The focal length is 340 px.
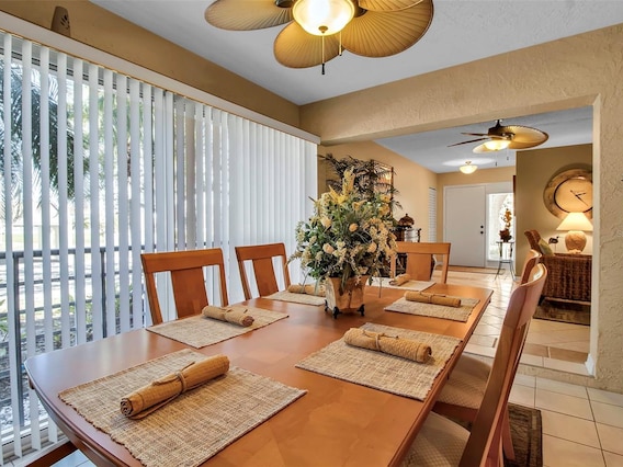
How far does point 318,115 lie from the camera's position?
395 centimetres

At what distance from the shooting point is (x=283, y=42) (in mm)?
1663

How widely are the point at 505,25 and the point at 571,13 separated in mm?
389

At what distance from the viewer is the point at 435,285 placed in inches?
90.5

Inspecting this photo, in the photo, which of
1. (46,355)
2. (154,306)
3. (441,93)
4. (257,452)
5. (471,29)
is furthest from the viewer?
(441,93)

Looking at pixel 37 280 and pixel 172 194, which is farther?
pixel 172 194

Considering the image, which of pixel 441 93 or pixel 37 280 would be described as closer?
pixel 37 280

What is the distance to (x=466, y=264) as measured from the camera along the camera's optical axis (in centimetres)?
888

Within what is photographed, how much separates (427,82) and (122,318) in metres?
3.19

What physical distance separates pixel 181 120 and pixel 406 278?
2.06 m

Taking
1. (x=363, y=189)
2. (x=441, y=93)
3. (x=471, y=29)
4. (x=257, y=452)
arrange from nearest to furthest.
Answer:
(x=257, y=452), (x=471, y=29), (x=441, y=93), (x=363, y=189)

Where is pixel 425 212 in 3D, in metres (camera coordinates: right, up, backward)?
(2.68, 0.51, -8.14)

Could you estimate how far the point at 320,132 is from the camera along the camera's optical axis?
3.93 metres

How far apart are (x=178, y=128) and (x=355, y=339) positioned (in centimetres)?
216

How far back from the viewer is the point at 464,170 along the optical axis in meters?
6.42

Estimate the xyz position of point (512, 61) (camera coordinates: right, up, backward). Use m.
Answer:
(1.63, 1.39, -2.81)

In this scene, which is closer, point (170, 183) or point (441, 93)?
point (170, 183)

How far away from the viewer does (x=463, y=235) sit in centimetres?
884

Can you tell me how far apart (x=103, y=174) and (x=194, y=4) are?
1.23m

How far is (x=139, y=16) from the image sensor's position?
2.29m

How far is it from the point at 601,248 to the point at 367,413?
258cm

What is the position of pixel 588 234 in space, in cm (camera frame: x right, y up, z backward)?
(456, -1, -573)

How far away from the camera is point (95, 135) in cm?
206
